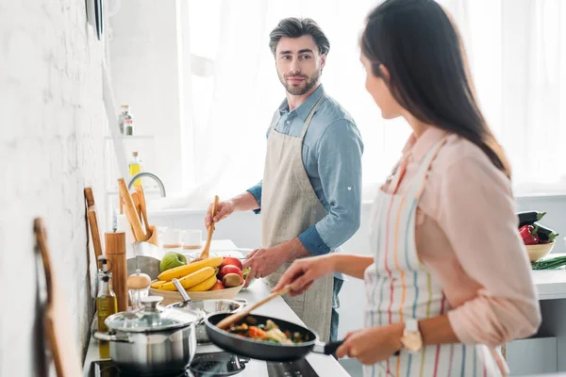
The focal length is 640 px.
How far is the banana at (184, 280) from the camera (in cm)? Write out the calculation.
Edges: (162, 290), (215, 270)
Real span ~ 16.4 cm
Apparent span = sqrt((215 - 162)**2 + (290 - 270)**2) = 57 px
Depth = focal length * real span / apparent span = 640 * 16.4 / 57 = 184.1 cm
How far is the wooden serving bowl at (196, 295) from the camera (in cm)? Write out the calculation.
Edges: (149, 293), (240, 290)
Real span ~ 25.9 cm
Apparent span = sqrt((240 - 149)**2 + (293 - 290)**2) = 91 px
Depth = focal length * real span / apparent span = 640 * 25.9 / 91 = 182.2 cm
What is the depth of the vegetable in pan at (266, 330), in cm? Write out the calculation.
Edges: (230, 325), (307, 341)
Real span ~ 15.1 cm
Apparent span = sqrt((307 - 230)**2 + (341 - 325)**2) = 79 px
Depth = focal length * real span / apparent span = 640 * 15.1 / 79 = 122.3 cm
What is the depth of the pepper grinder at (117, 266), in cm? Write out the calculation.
Edges: (115, 232), (118, 311)
Real span ~ 19.9 cm
Apparent span = sqrt((118 - 115)**2 + (311 - 232)**2) = 79 px
Depth = focal length * real span / apparent span = 640 * 19.9 / 79 = 161.2 cm
